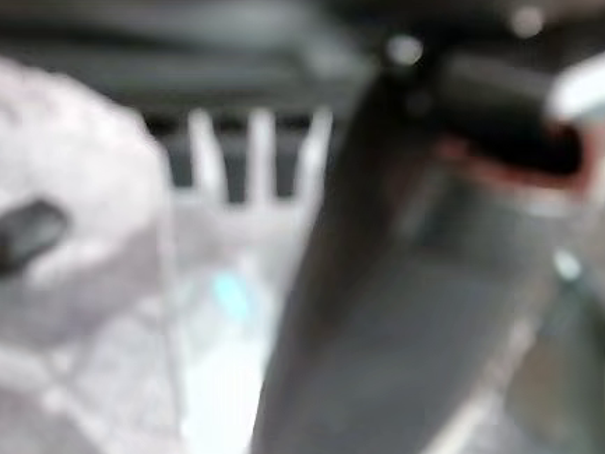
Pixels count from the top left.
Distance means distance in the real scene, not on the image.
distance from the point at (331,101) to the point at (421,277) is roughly 3.2 cm
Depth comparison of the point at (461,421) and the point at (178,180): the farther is the point at (461,421).
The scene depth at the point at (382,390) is 6.0 cm.
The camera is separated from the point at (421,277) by 4.9 cm.
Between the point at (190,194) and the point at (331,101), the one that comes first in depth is the point at (331,101).
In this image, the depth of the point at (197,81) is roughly 6.0 cm.
